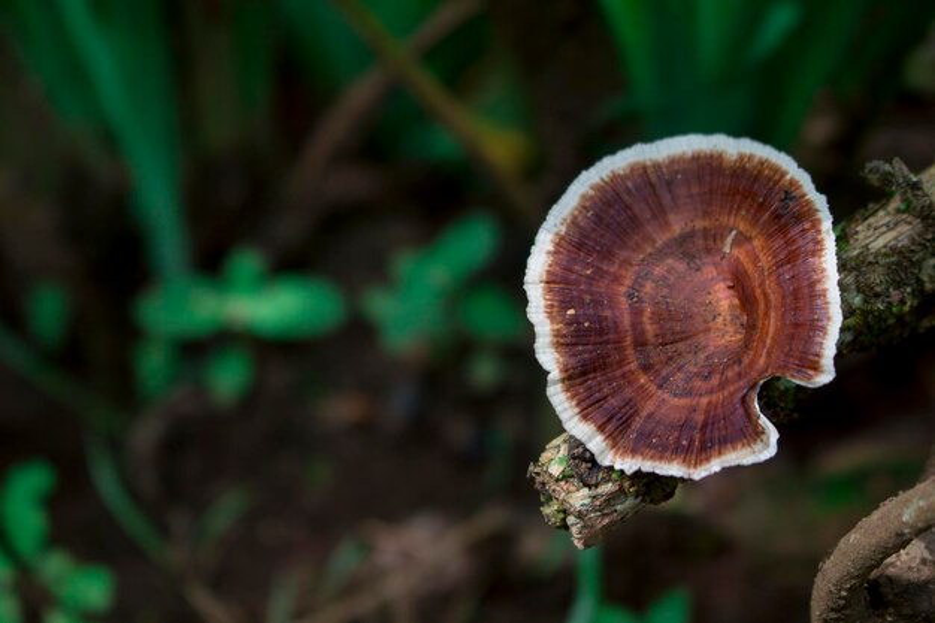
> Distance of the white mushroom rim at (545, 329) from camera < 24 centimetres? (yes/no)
No.
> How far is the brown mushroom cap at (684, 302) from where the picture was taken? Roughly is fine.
31 centimetres.
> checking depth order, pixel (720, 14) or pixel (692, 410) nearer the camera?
Pixel (692, 410).
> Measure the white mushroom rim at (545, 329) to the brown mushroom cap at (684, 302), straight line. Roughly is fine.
3 centimetres.
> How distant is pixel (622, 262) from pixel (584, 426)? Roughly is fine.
4 centimetres.
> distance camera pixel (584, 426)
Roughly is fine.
30 centimetres.
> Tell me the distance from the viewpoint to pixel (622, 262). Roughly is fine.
31 centimetres.
